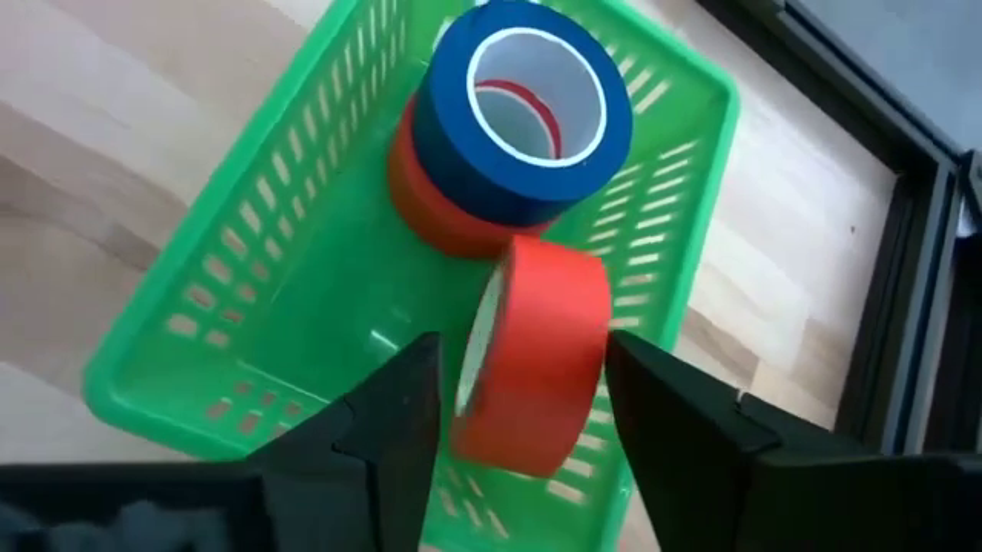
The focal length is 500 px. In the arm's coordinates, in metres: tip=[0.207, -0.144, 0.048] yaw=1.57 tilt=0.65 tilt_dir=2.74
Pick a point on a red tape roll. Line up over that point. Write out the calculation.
Red tape roll: at (536, 361)
Where the gripper would land: (537, 358)
Gap right in the picture ≈ -0.001 m
Gap up in the picture ≈ -0.001 m
Picture right, in the arm's axes = (cos(yaw), sin(yaw)) = (cos(1.57), sin(1.57)) = (0.001, 1.000)
Picture up, in the arm's axes = (-sin(yaw), cos(yaw)) = (-1.000, 0.001)
Move = gap right * picture right + gap up * picture up = -0.001 * (0.001, 1.000) + (-0.001) * (-1.000, 0.001) = (0.001, -0.001) m
Target = tip + move = (0.207, -0.144) + (0.001, -0.001) = (0.208, -0.145) m
Distance to move = sqrt(0.001^2 + (-0.001)^2) = 0.001 m
Already lined up (within 0.02 m)? 0.001 < 0.02, so yes
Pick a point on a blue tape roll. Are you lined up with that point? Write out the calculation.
Blue tape roll: at (528, 106)
Where the gripper would land: (537, 358)
Gap right in the picture ≈ 0.008 m
Gap up in the picture ≈ 0.076 m
Picture right, in the arm's axes = (cos(yaw), sin(yaw)) = (cos(1.57), sin(1.57)) = (0.001, 1.000)
Picture up, in the arm's axes = (-sin(yaw), cos(yaw)) = (-1.000, 0.001)
Move = gap right * picture right + gap up * picture up = 0.008 * (0.001, 1.000) + 0.076 * (-1.000, 0.001) = (-0.076, 0.008) m
Target = tip + move = (0.207, -0.144) + (-0.076, 0.008) = (0.131, -0.136) m
Distance to move = sqrt((-0.076)^2 + 0.008^2) = 0.076 m
Lined up (within 0.02 m)? 0.076 >= 0.02, so no
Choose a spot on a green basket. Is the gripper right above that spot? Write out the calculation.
Green basket: at (230, 331)
Where the gripper would land: (537, 358)
Gap right in the picture ≈ -0.070 m
Gap up in the picture ≈ 0.009 m
Picture right, in the arm's axes = (cos(yaw), sin(yaw)) = (cos(1.57), sin(1.57)) = (0.001, 1.000)
Picture up, in the arm's axes = (-sin(yaw), cos(yaw)) = (-1.000, 0.001)
Move = gap right * picture right + gap up * picture up = -0.070 * (0.001, 1.000) + 0.009 * (-1.000, 0.001) = (-0.009, -0.070) m
Target = tip + move = (0.207, -0.144) + (-0.009, -0.070) = (0.198, -0.214) m
Distance to move = sqrt((-0.009)^2 + (-0.070)^2) = 0.071 m
Lined up (within 0.02 m)? 0.071 >= 0.02, so no
